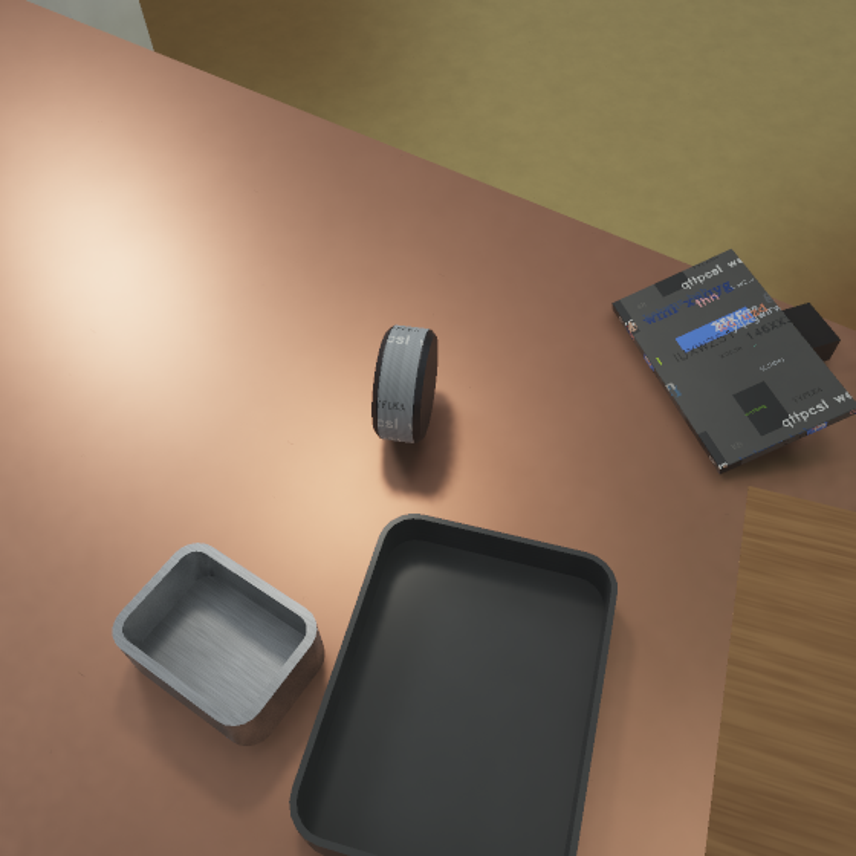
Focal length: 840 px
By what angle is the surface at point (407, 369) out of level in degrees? Approximately 23°.
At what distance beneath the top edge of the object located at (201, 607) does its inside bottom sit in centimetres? Approximately 3.6 centimeters.
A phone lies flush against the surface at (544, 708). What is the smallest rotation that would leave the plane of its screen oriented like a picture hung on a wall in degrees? Approximately 90°.
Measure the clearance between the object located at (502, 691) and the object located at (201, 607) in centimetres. Approximately 1.5 centimeters.
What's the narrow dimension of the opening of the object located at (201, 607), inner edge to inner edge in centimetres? Approximately 7.0 centimeters.
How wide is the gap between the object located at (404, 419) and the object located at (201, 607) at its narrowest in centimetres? Approximately 13.6 centimeters.
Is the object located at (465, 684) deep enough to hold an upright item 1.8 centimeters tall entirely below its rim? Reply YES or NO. YES.
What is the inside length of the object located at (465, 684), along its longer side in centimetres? Approximately 20.3 centimeters.
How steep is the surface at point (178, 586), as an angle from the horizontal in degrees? Approximately 89°.
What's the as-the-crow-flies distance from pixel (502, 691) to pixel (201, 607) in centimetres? Approximately 20.7 centimeters.
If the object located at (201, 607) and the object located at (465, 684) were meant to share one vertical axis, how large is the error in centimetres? Approximately 15.7 centimeters.
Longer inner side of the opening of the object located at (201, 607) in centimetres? Approximately 10.1 centimeters.
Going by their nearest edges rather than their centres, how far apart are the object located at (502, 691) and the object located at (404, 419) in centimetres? Approximately 6.1 centimeters.
